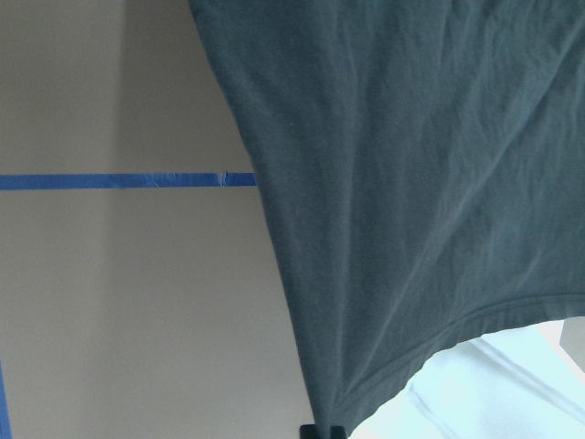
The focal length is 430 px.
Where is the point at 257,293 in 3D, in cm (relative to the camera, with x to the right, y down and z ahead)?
(-2.9, 5.7, 34.1)

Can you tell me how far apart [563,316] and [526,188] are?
134 millimetres

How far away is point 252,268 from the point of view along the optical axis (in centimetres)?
33.4

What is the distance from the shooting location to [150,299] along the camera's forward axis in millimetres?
315

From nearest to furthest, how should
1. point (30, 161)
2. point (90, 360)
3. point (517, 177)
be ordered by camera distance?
point (30, 161) → point (90, 360) → point (517, 177)

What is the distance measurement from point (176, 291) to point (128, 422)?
115mm

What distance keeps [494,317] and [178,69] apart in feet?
1.05

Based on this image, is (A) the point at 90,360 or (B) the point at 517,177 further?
(B) the point at 517,177

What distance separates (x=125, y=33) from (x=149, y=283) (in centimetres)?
17.0

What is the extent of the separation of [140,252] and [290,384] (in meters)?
0.17

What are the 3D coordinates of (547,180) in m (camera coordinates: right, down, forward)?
(0.218, -0.036, 0.364)

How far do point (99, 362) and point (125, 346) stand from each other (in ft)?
0.07

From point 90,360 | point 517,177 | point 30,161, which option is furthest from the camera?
point 517,177

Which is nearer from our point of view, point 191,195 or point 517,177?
point 191,195

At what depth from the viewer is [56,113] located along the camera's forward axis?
0.27 metres

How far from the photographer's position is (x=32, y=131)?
26.5cm

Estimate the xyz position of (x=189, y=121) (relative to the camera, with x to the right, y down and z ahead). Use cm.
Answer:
(-7.1, -7.0, 29.3)

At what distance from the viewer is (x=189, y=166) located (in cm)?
30.1

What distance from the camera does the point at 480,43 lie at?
30.8cm

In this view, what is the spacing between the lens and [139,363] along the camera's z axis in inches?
12.77

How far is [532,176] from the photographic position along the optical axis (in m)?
0.36

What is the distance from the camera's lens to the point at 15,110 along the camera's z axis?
25.9 centimetres

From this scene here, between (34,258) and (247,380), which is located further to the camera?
(247,380)
